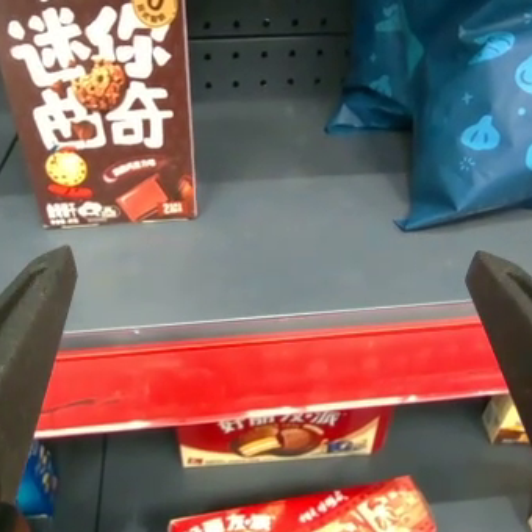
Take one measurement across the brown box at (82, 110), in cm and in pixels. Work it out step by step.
Actual span ~ 9.4 cm
Endpoints: (13, 114), (189, 104)
Span in pixels = sqrt((189 - 13)**2 + (114 - 104)**2) = 176 px
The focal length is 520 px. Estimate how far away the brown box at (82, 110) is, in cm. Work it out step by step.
Distance from the camera = focal length * actual span / span in pixels = 520 * 9.4 / 176 = 27.8 cm
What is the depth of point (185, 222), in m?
0.315
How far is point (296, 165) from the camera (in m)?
0.373
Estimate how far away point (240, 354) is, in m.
0.240
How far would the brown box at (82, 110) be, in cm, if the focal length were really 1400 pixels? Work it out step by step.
Distance from the camera = focal length * actual span / span in pixels = 1400 * 9.4 / 176 = 74.8 cm
